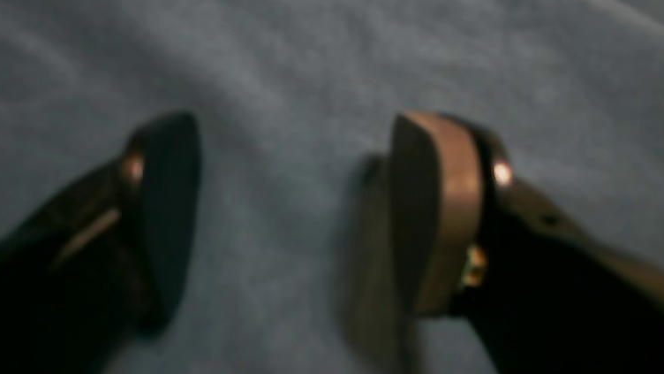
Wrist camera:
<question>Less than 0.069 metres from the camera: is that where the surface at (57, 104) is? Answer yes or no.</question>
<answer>no</answer>
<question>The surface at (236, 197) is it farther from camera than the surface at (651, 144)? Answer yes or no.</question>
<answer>no</answer>
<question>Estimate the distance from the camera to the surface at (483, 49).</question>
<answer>0.158 metres</answer>
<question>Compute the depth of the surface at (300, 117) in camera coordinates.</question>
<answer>0.139 metres</answer>
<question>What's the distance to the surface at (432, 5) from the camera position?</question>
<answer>0.155 metres</answer>
